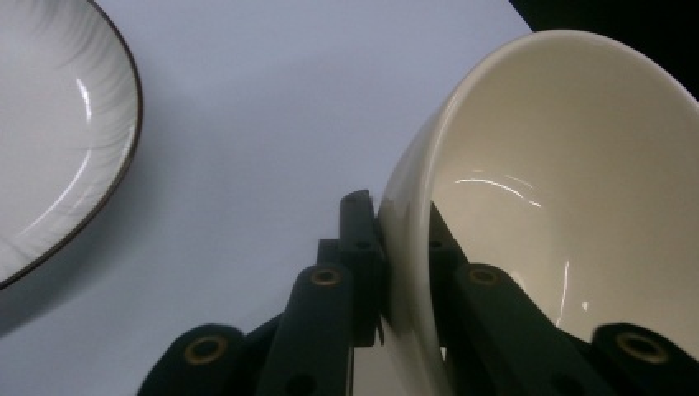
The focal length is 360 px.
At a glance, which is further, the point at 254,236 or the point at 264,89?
the point at 264,89

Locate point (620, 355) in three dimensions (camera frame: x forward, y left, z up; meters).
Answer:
(0.053, -0.040, -0.023)

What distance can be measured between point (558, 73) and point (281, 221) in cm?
14.3

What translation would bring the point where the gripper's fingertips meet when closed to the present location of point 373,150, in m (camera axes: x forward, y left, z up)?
(0.126, -0.006, 0.039)

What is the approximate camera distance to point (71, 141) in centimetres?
15.7

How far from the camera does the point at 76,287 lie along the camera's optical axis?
0.479 feet

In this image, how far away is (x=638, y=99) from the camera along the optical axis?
0.331ft

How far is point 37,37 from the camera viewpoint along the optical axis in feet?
0.54

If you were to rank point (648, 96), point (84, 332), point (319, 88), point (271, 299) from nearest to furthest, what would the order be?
point (648, 96) < point (84, 332) < point (271, 299) < point (319, 88)

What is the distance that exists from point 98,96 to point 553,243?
0.684 ft

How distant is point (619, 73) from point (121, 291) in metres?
0.19

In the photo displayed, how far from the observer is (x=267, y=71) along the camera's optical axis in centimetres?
22.9

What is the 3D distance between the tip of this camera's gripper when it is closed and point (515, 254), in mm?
68

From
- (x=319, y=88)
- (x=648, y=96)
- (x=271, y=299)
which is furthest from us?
(x=319, y=88)

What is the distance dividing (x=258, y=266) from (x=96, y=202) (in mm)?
75

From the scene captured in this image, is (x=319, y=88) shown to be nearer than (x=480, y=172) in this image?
No

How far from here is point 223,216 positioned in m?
0.18

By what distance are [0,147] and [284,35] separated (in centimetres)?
16.7

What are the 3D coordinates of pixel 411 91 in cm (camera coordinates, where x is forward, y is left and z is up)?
(27.9, -4.8, 8.3)

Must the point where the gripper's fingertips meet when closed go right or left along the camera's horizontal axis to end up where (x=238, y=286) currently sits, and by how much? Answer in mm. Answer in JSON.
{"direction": "left", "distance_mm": 63}

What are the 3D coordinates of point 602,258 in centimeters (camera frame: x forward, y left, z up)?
(13.6, -9.7, -2.3)

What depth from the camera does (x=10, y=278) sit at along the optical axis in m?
0.12

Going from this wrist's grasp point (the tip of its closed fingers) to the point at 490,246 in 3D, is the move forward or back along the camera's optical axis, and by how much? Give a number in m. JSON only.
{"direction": "forward", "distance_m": 0.033}

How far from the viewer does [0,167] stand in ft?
0.48

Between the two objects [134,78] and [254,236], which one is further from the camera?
[254,236]

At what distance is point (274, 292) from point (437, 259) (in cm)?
12.2

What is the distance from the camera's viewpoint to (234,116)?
0.21 m
